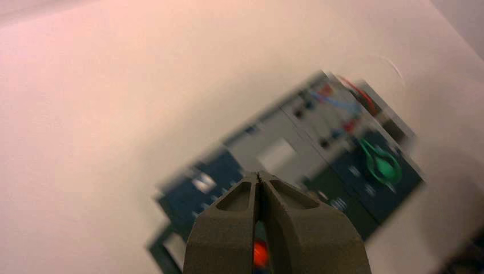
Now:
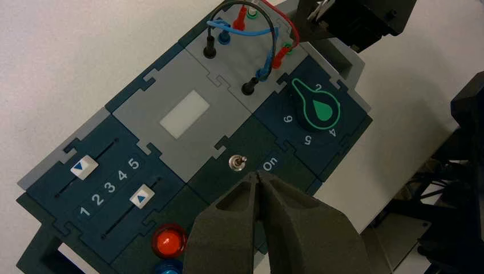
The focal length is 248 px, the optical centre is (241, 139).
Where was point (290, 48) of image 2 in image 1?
[358, 118]
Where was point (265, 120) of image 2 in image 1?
[336, 169]
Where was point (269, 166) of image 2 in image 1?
[338, 207]
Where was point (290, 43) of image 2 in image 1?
[359, 114]
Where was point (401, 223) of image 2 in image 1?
out of view
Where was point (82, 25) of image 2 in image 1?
[200, 84]
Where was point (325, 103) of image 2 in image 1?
[386, 161]
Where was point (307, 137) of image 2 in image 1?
[370, 189]
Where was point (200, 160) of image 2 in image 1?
hidden
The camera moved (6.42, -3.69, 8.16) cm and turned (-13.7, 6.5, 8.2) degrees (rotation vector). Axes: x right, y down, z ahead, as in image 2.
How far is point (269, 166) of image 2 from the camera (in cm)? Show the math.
Match in image 1: (338, 207)
Lens distortion: small
Corrected for the turn = (338, 207) rotated by (13.7, -6.5, -8.2) degrees = (308, 133)
Disparity in x = 308 - 269 = 39 px
Pixels from centre = 308 - 241 = 67 px
Depth = (focal length * move right - pixels from centre * move ahead) / disparity = (248 * 6.42 - 67 * 8.16) / 39 = (1592.16 - 546.72) / 39 = 1045.44 / 39 = 26.8 cm
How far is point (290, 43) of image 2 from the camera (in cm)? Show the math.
Match in image 1: (359, 114)
Lens distortion: small
Corrected for the turn = (359, 114) rotated by (13.7, -6.5, -8.2) degrees = (323, 39)
Disparity in x = 323 - 290 = 33 px
Pixels from centre = 323 - 241 = 82 px
Depth = (focal length * move right - pixels from centre * move ahead) / disparity = (248 * 6.42 - 82 * 8.16) / 33 = (1592.16 - 669.12) / 33 = 923.04 / 33 = 28.0 cm
